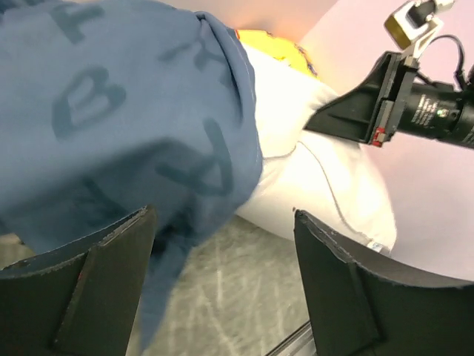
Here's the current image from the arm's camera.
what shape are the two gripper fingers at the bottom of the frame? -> curved and tapered
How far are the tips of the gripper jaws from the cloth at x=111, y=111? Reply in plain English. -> 9.0 cm in a straight line.
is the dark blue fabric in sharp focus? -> No, the dark blue fabric looks blurry, and so do the pale letters on it.
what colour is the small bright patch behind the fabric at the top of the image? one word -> Yellow
